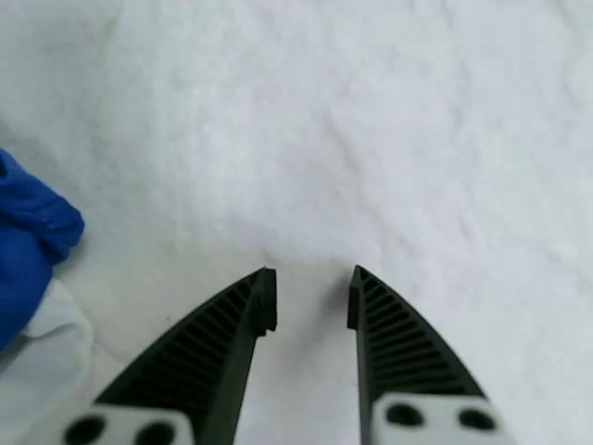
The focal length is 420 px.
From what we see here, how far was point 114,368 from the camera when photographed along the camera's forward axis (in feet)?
0.46

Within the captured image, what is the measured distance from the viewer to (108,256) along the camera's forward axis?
140mm

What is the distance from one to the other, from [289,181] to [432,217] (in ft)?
0.14

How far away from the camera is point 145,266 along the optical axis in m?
0.14

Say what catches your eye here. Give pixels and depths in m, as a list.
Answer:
- crumpled blue shirt [27, 242]: 0.116 m

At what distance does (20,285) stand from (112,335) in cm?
3.7

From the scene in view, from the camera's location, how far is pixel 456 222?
0.12 metres

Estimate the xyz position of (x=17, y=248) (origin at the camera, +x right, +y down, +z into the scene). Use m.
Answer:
(-0.076, 0.007, 0.115)

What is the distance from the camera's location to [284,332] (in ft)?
0.43

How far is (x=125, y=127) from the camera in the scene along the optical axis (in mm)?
136

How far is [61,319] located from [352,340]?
0.279ft

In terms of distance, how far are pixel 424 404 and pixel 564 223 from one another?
2.91 inches

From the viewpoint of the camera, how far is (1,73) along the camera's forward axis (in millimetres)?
142

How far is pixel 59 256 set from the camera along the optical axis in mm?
126

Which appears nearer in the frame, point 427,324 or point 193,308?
point 427,324

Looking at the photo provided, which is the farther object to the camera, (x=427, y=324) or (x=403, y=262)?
(x=403, y=262)

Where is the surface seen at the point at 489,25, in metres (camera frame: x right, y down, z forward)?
(0.054, -0.055, 0.117)

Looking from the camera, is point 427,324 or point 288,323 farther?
point 288,323
